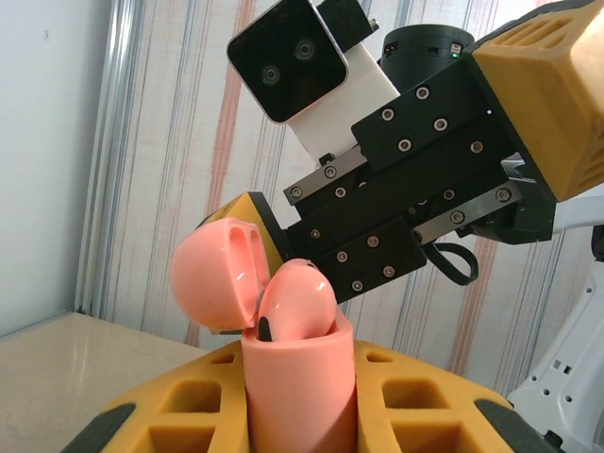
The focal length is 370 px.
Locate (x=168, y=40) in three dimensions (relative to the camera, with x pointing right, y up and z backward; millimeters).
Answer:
(-264, 374, -743)

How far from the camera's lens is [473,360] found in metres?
0.678

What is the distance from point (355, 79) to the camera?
16.8cm

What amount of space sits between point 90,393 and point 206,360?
559mm

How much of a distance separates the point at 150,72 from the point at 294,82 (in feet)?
2.339

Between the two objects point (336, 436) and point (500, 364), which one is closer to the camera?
point (336, 436)

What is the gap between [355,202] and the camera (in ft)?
0.546

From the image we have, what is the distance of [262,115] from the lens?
722mm

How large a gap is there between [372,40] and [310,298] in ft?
2.340

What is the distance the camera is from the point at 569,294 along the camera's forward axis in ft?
2.106

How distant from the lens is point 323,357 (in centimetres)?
6.1

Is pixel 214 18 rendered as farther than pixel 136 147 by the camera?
No

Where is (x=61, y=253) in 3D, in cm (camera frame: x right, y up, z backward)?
(-51.7, -6.4, -79.7)

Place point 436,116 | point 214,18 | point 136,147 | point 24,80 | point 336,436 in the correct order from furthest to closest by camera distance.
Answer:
1. point 136,147
2. point 214,18
3. point 24,80
4. point 436,116
5. point 336,436

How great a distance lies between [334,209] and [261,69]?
0.069 metres

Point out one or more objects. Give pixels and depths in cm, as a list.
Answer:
- wireless bluetooth earbuds [298, 303]: 6.8 cm
- pink charging case [300, 386]: 6.0 cm

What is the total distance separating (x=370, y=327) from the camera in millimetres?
708

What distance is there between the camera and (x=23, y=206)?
684 mm
